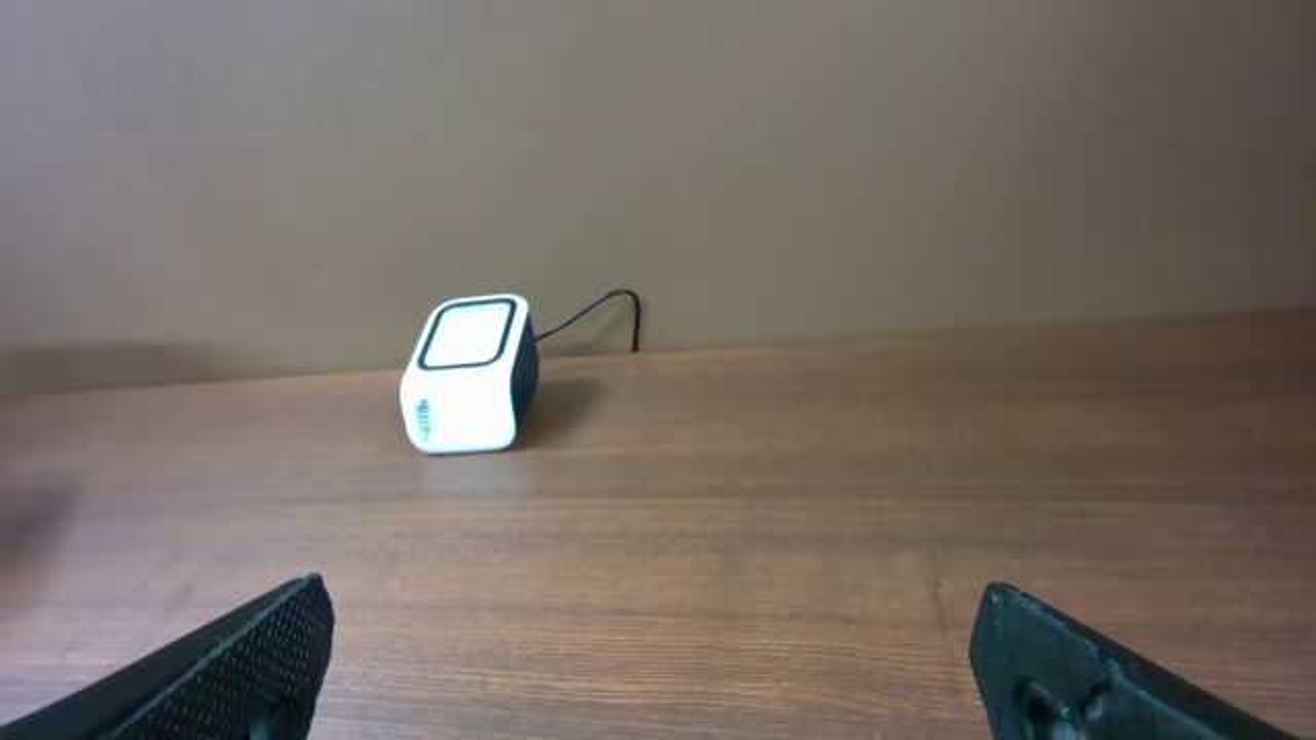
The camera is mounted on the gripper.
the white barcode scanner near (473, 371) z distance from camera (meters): 0.503
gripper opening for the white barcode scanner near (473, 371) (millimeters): 103
